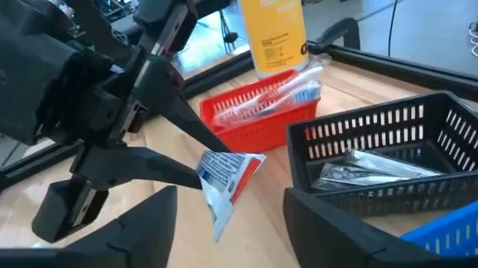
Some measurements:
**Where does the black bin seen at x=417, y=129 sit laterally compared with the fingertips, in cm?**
Right 20.3 centimetres.

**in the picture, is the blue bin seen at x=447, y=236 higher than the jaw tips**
No.

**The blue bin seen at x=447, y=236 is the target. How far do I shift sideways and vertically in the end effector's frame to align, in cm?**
Right 13.4 centimetres; down 5.0 centimetres.

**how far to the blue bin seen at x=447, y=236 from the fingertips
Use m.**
0.148 metres.

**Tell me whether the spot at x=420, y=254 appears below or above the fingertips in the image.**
Below.

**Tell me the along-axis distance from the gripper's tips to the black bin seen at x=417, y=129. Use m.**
0.171 metres.

